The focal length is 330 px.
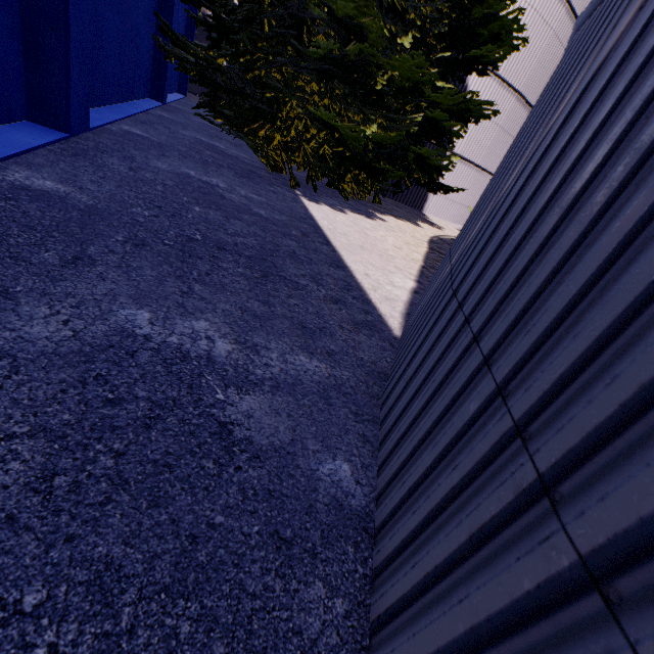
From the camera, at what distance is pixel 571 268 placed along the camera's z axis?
1005 mm

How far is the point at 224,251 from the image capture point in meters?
3.59

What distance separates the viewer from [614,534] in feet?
1.95

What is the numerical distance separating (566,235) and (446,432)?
2.73 ft

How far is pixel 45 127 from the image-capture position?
4.73 metres

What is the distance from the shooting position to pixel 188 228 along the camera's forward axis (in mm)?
3754

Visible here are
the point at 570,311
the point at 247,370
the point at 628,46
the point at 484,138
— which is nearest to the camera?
the point at 570,311

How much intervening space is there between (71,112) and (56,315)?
4.65 m

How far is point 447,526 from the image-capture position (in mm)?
1058

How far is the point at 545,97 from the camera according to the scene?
90.5 inches

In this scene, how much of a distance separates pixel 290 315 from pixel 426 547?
85.2 inches

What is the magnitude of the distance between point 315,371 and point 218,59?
470 inches

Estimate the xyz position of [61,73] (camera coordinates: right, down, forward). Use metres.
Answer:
(-3.62, -3.46, 4.46)

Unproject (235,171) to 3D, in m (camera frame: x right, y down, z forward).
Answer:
(-2.08, -3.54, 7.42)

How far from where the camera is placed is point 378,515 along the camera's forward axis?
1.61 meters

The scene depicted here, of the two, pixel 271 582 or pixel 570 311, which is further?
pixel 271 582

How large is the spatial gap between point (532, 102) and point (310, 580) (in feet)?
67.2

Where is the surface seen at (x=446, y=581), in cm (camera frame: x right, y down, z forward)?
(35, 74, 95)

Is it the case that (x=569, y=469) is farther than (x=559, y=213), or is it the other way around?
(x=559, y=213)

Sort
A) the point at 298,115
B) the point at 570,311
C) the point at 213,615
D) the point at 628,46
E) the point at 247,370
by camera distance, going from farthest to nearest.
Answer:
the point at 298,115
the point at 247,370
the point at 628,46
the point at 213,615
the point at 570,311

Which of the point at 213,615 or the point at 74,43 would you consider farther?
the point at 74,43

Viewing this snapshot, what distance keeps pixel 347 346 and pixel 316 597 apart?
186cm

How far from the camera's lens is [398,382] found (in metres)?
2.22
